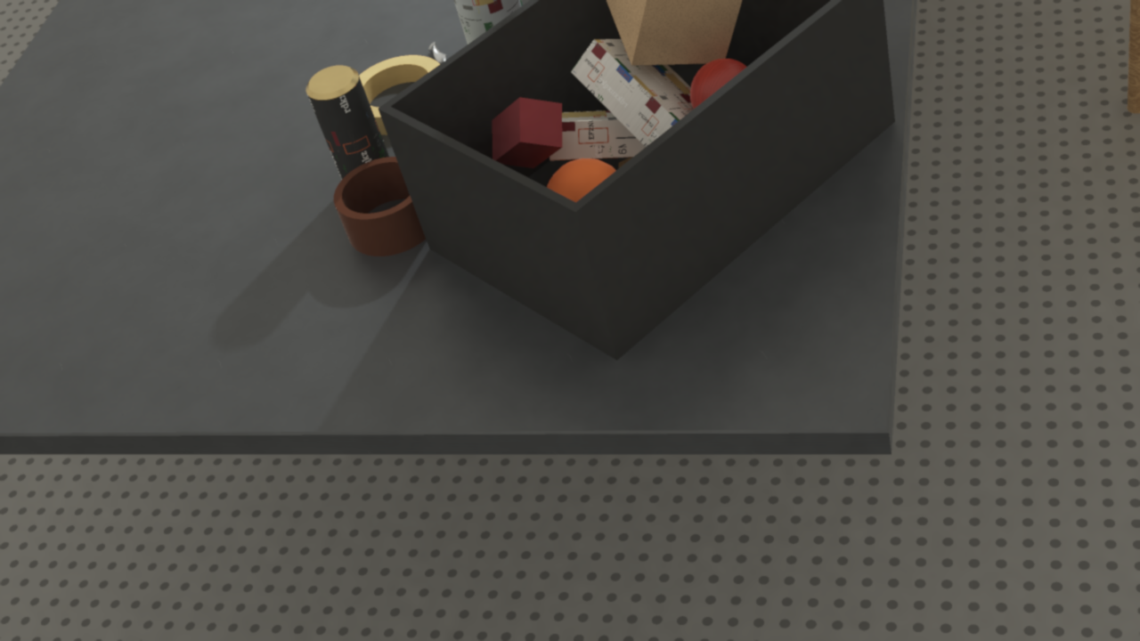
The Euclidean distance from the can at (346, 117) to the block at (527, 133) measures 0.21 m.
Along the camera's viewing axis, the can at (346, 117) is 1.54 m out.
When the spot at (489, 207) and the spot at (1069, 101) are compared by distance to the camera, the closer is the spot at (489, 207).
The block at (527, 133) has a depth from the camera of 1.44 m.
Measured in 3D, the distance from the spot at (366, 125) to the spot at (701, 207) is 0.37 m.
